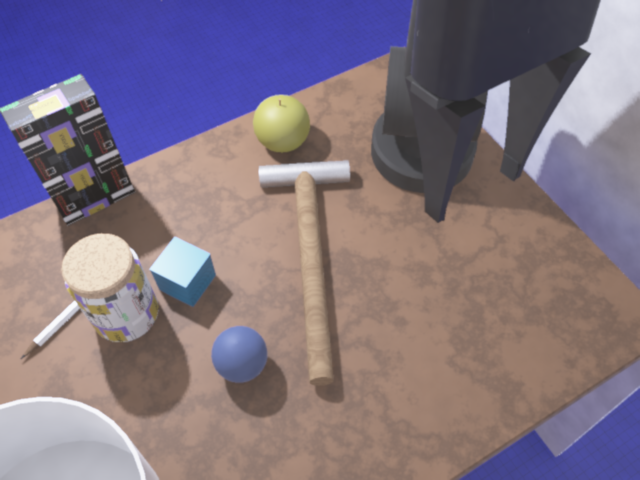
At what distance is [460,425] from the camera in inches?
25.76

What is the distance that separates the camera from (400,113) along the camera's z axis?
2.356 feet

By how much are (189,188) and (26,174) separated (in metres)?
1.005

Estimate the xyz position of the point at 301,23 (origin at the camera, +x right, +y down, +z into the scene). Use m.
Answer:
(-0.055, -0.639, 1.931)

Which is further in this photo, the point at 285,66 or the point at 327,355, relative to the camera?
the point at 285,66

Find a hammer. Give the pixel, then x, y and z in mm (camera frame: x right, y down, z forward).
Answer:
(310, 253), at (-11, 15, 733)

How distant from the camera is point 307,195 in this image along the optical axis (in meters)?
0.776

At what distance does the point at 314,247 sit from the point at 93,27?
150.0cm

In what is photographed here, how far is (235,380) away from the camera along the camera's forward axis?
2.135 feet

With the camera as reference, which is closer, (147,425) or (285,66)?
(147,425)

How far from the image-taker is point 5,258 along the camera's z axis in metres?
0.761

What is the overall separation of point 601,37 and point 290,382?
49.8 centimetres

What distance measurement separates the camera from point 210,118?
1732 mm

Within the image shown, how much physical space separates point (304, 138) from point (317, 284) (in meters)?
0.206

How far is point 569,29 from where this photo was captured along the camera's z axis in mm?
312

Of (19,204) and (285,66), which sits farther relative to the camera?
(285,66)

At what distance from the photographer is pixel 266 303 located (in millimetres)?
728

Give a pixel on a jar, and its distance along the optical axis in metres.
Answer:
(110, 287), 0.613 metres

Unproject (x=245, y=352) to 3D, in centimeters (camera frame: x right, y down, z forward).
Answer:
(-7.3, 11.0, 64.0)
